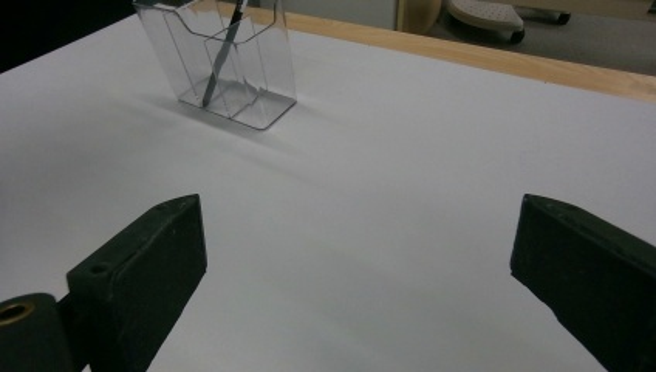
- what's the real distance the point at <627, 175> to the point at <604, 127>
[centimetres] Round it.
- 6 cm
- the camera and the point at <73, 205> more than 62 cm apart? Answer yes or no.
- no
- Give the depth of the point at <546, 50> relative to the camera. [centimetres] Round it.
- 155 cm
- Depth reading at the point at <150, 59> in centimetres? Round it.
- 44 cm
